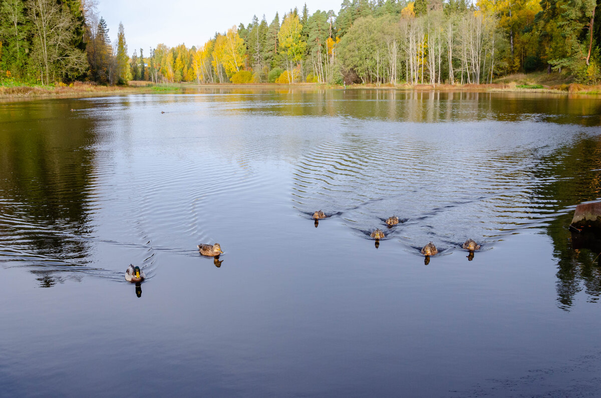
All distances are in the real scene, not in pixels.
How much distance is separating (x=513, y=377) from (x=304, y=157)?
15393 mm

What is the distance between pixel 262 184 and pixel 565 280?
32.6 feet

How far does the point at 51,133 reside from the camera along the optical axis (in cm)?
2723

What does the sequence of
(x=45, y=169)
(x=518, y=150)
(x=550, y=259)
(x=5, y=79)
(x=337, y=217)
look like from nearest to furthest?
(x=550, y=259), (x=337, y=217), (x=45, y=169), (x=518, y=150), (x=5, y=79)

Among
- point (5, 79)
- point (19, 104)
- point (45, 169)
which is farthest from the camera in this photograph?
point (5, 79)

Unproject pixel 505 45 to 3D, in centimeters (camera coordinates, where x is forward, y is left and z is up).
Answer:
(7938, -3647, 2734)

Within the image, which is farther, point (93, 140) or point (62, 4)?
point (62, 4)

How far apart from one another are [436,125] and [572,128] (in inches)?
322

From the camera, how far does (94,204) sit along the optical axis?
13.3 meters

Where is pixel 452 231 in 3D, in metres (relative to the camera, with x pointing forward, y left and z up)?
(11.09, -3.77, -0.81)

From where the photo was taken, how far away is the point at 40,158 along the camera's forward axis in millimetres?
19828

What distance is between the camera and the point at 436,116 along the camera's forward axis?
36.3m

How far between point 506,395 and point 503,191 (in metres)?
10.1

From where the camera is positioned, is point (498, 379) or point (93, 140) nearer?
point (498, 379)

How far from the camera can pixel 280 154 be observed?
831 inches

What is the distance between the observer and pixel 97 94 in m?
76.4

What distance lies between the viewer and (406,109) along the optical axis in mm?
43062

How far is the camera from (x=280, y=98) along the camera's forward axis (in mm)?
66562

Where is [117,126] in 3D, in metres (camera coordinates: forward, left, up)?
(32.03, 13.10, 5.18)

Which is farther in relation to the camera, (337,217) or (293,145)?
(293,145)

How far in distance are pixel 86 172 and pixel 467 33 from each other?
7414 centimetres

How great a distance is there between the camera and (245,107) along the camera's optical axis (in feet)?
162

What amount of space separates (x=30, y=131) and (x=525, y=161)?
1111 inches
